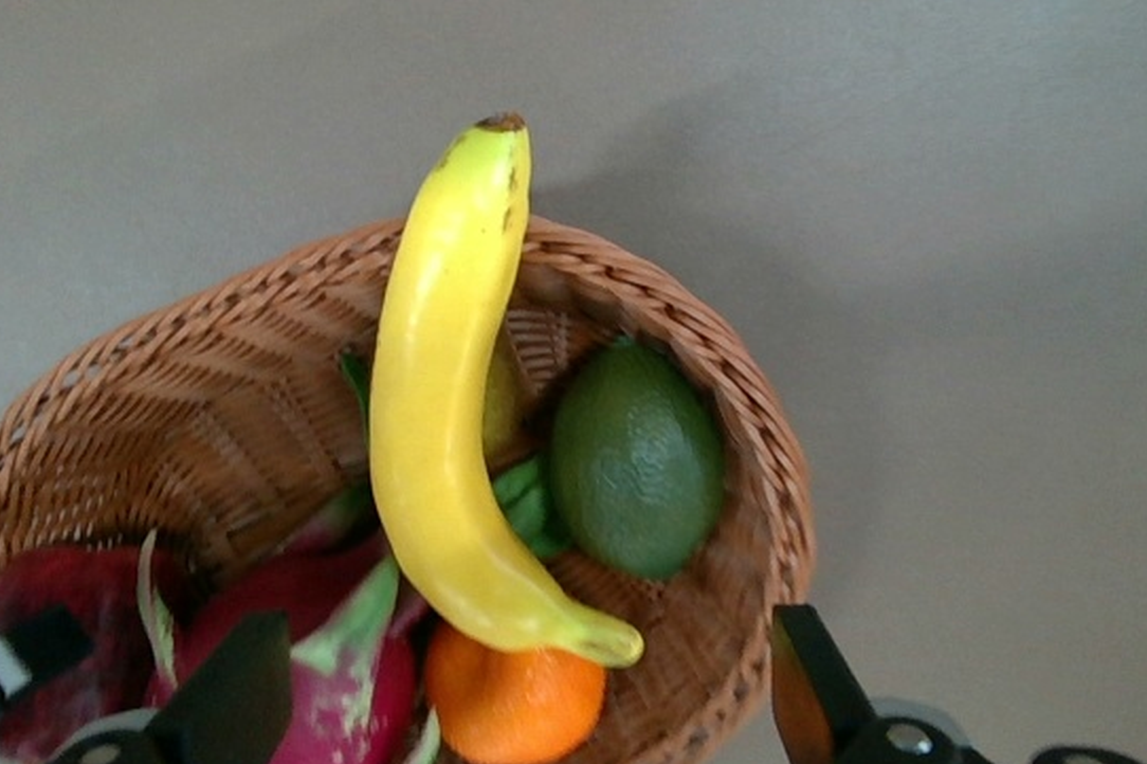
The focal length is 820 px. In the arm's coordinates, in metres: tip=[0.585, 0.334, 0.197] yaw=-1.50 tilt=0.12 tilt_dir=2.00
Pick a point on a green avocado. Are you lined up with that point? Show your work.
Green avocado: pixel (635, 458)
Spot straight below the gripper: (592, 436)
Offset right in the image: about 0.016 m
Offset up in the image: about -0.007 m
Image right, in the arm's axes = (cos(yaw), sin(yaw)) = (cos(-1.50), sin(-1.50)) = (0.071, -0.997)
Image up, in the arm's axes = (-sin(yaw), cos(yaw)) = (0.997, 0.071)
Move = offset right * image right + offset up * image up = 0.016 * (0.071, -0.997) + (-0.007) * (0.997, 0.071) = (-0.006, -0.016) m
Goal = tip + move = (0.585, 0.334) + (-0.006, -0.016) = (0.579, 0.318) m
Distance to move = sqrt((-0.006)^2 + (-0.016)^2) = 0.017 m
Lined up (within 0.02 m)? 0.017 < 0.02, so yes
